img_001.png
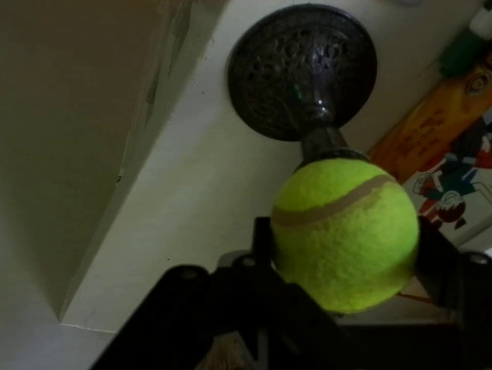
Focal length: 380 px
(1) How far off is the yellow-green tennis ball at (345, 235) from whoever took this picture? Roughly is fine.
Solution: 131 millimeters.
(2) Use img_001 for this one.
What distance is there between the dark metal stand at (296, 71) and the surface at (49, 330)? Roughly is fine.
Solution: 425 millimeters.
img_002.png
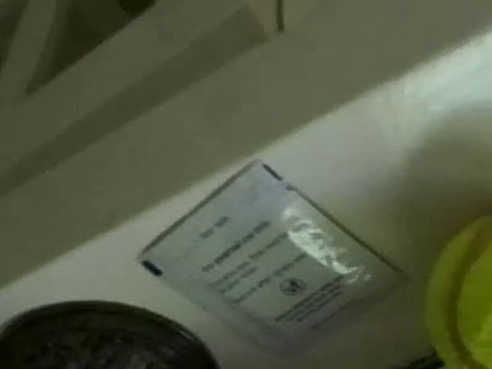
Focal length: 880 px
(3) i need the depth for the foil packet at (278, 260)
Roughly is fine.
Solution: 311 millimeters.
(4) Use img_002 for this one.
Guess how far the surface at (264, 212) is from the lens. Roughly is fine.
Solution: 298 millimeters.
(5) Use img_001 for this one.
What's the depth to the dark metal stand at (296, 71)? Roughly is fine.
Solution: 213 millimeters.
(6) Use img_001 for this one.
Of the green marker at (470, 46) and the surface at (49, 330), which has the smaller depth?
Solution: The green marker at (470, 46).
